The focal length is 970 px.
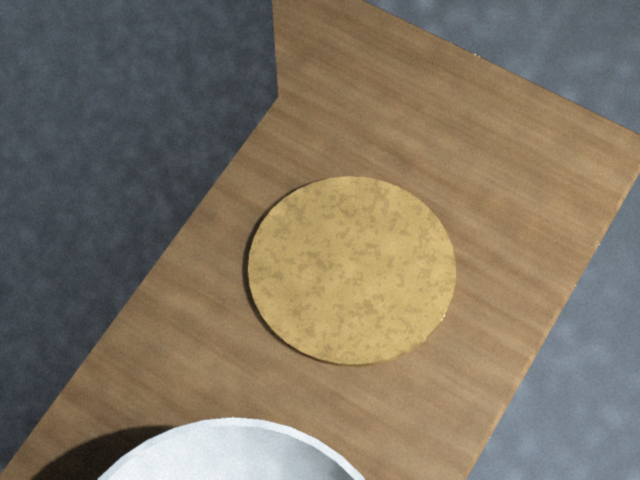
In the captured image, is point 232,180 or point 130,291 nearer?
point 130,291

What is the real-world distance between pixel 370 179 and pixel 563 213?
9.6cm

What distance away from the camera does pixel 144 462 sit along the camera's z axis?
0.383 m

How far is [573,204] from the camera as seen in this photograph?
1.564 feet

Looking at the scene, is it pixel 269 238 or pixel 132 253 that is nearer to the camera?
pixel 132 253

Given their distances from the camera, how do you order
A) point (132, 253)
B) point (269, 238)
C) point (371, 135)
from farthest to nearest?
point (371, 135)
point (269, 238)
point (132, 253)

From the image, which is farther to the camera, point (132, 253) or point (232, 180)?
point (232, 180)

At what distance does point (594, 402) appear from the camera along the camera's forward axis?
1.207 meters

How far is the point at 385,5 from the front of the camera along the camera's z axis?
4.922 feet

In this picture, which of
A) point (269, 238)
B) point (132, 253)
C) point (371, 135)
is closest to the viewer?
point (132, 253)

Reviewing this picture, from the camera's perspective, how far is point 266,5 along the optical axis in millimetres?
438

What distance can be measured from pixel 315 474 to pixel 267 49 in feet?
0.661

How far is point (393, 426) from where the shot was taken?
0.426 meters

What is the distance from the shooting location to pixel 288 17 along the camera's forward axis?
531mm

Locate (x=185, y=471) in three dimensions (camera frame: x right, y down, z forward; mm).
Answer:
(-55, 95, 395)

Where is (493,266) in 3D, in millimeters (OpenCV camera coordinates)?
(83, 13, 461)

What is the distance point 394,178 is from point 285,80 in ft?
0.269

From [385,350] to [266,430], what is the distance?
7.8 cm

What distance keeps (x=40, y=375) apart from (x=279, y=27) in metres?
0.232

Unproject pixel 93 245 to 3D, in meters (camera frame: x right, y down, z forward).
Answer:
(-0.092, 0.002, 0.394)

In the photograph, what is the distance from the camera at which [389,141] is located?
0.494 metres

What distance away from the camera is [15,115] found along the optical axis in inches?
11.93

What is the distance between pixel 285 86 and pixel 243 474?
210mm
